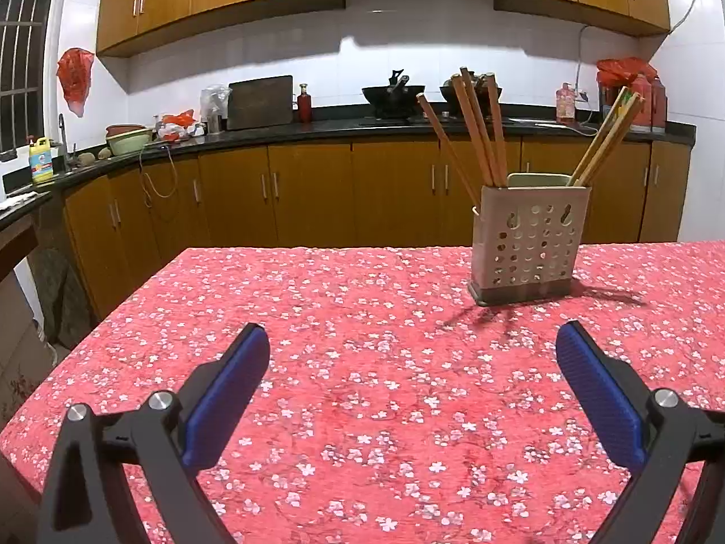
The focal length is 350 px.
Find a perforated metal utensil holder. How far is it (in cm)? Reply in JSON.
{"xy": [527, 230], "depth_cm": 37.1}
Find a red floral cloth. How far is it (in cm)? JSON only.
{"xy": [413, 437], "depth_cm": 22.7}
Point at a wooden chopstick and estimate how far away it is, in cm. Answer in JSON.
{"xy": [476, 145], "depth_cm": 32.3}
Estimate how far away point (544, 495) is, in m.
0.168
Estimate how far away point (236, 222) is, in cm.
151.5
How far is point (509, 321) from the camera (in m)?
0.366
